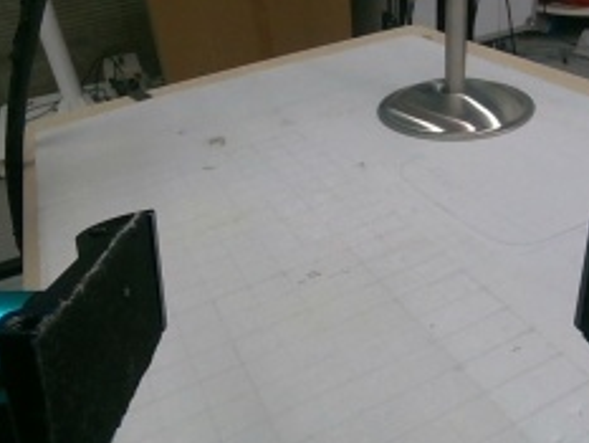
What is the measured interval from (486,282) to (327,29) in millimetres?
1963

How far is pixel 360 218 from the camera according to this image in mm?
391

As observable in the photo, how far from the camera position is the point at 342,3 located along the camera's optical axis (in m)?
2.095

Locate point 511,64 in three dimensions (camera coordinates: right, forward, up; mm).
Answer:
(248, 615, 178)

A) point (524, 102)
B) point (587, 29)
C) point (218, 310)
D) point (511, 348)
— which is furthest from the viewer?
point (587, 29)

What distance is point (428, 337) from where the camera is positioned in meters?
0.288

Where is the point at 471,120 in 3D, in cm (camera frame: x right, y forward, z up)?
(15.9, 48.8, 9.1)

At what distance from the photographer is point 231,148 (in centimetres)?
51.9

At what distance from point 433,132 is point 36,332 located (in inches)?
17.87

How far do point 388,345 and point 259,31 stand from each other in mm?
1919

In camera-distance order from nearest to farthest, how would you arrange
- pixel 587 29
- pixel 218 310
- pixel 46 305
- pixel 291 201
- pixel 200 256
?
pixel 46 305
pixel 218 310
pixel 200 256
pixel 291 201
pixel 587 29

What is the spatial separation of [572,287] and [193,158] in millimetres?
339

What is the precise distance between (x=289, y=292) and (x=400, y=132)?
229mm

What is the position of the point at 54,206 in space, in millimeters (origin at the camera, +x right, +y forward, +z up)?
(-202, 469, 13)

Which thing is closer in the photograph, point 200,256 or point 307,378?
point 307,378

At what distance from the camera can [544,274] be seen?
31.6 cm

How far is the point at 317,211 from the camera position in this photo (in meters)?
0.408

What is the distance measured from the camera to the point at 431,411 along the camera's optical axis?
0.250m

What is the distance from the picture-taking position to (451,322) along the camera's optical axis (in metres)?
0.295

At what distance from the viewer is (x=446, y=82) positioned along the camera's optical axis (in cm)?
52.3

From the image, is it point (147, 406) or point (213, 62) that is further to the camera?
point (213, 62)

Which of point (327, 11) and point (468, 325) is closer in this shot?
point (468, 325)

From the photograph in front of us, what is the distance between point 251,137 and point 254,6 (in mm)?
1617
